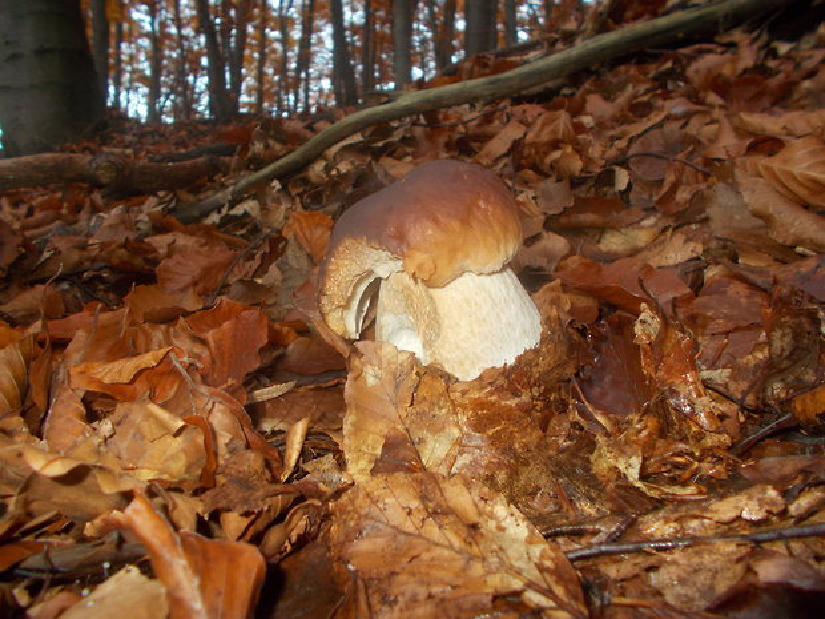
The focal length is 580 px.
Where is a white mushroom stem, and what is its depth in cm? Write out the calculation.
Location: (459, 320)
Edges: (375, 316), (540, 326)
Span in the image = sqrt((540 - 375)^2 + (326 - 316)^2) = 165 px
Actual span: about 7.3 cm
Distance from the camera = focal length * actual span / span in the image = 580 * 7.3 / 165 = 25.7 cm
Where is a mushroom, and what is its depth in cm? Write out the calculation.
Location: (433, 269)
Edges: (347, 210), (536, 344)
Span in the image = sqrt((536 - 347)^2 + (344 - 210)^2) = 232 px
Actual span: about 9.9 cm
Distance from the camera = focal length * actual span / span in the image = 580 * 9.9 / 232 = 24.8 cm
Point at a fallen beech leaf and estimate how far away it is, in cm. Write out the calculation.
Location: (378, 409)
Edges: (367, 478), (382, 342)
Span in the image = sqrt((382 - 367)^2 + (478 - 342)^2) = 137 px
Actual span: about 5.6 cm
Distance from the camera = focal length * actual span / span in the image = 580 * 5.6 / 137 = 23.7 cm
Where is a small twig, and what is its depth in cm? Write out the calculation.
Location: (660, 156)
Edges: (608, 163), (709, 171)
Span in the image = sqrt((709 - 608)^2 + (171 - 163)^2) = 101 px
Actual span: about 6.7 cm
Distance from the camera = focal length * actual span / span in the image = 580 * 6.7 / 101 = 38.5 cm
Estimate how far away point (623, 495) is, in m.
0.210
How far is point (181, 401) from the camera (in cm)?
24.8
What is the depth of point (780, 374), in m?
0.235
